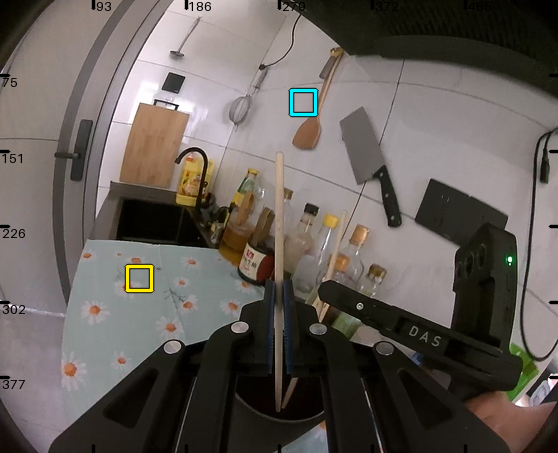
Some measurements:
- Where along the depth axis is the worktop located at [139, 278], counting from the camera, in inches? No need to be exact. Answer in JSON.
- {"answer_in": 15}
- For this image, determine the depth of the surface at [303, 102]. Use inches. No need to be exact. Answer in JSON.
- {"answer_in": 24}
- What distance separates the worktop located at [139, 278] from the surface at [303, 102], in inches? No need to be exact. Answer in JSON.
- {"answer_in": 27}
